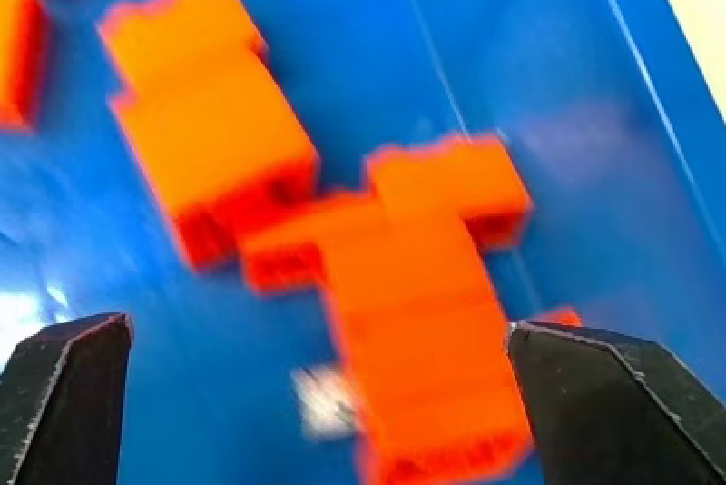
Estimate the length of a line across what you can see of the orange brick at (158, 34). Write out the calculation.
Actual size ≈ 3.0 cm
Opposite edges: (108, 50), (243, 9)
Apparent size = √((243 - 108)² + (50 - 9)²) = 141 px
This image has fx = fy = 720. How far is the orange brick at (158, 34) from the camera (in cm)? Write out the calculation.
Distance = focal length · actual size / apparent size = 720 · 3.0 / 141 = 15.3 cm
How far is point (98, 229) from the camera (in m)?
0.156
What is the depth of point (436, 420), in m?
0.122
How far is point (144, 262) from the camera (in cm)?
15.4
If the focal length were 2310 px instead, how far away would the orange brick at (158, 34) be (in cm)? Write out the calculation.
Distance = focal length · actual size / apparent size = 2310 · 3.0 / 141 = 49.1 cm
